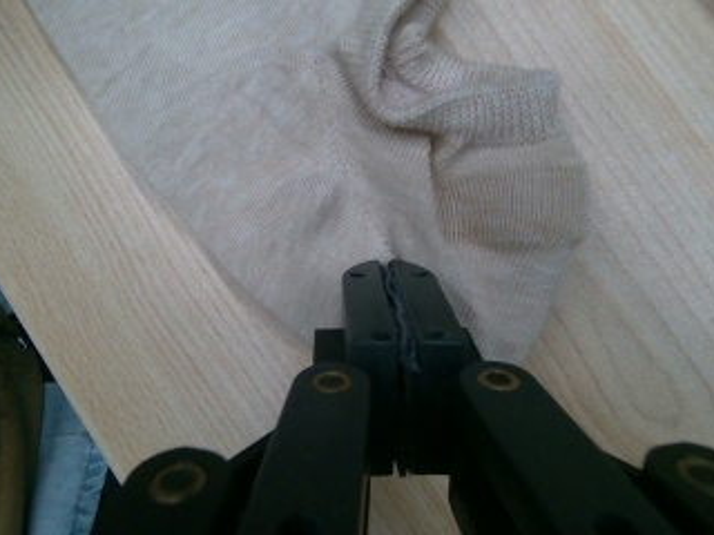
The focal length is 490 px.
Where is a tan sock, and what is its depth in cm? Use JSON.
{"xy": [338, 150], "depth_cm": 11.6}
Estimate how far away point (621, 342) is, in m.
0.11
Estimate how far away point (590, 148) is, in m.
0.11
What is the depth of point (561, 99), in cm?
11.1
